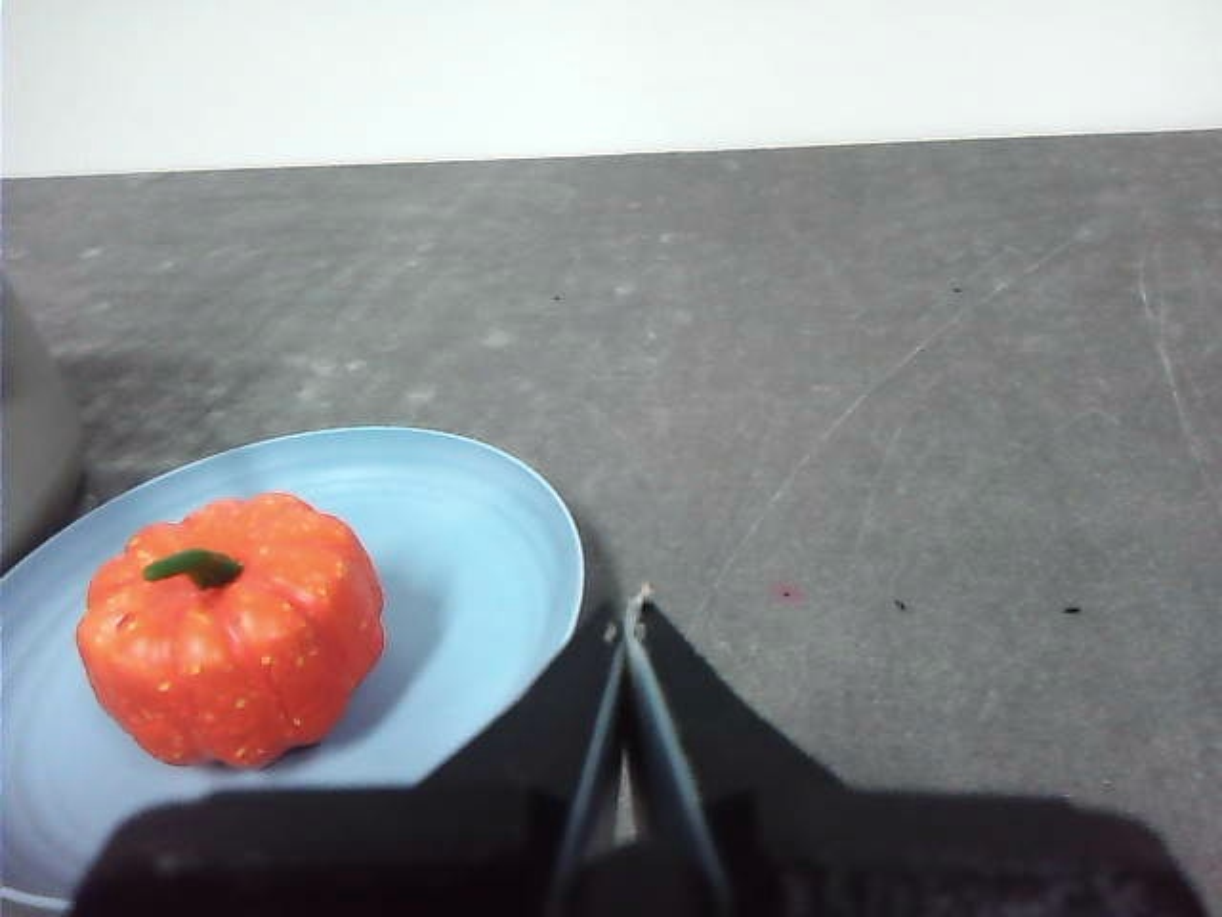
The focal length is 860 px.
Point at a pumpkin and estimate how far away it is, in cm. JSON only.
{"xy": [230, 625], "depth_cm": 22.5}
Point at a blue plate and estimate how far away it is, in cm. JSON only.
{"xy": [476, 556], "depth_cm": 31.7}
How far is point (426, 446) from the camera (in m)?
0.35
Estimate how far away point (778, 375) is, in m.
0.41
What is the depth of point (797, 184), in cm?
63.7
